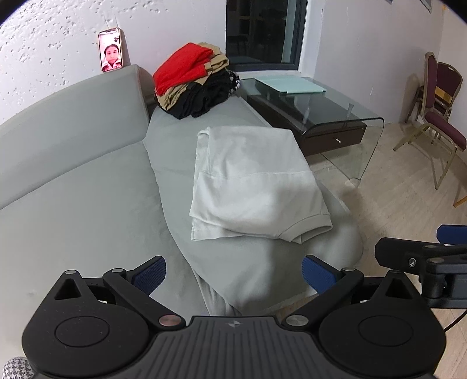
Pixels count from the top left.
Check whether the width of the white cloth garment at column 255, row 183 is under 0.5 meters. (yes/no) yes
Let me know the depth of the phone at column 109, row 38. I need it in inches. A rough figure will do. 17 inches.
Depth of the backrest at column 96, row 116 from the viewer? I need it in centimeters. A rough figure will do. It's 50 centimeters away.
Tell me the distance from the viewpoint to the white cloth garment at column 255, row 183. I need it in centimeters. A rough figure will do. Approximately 35 centimeters.
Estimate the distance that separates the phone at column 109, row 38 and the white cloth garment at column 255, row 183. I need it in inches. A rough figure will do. Straight line: 25 inches.
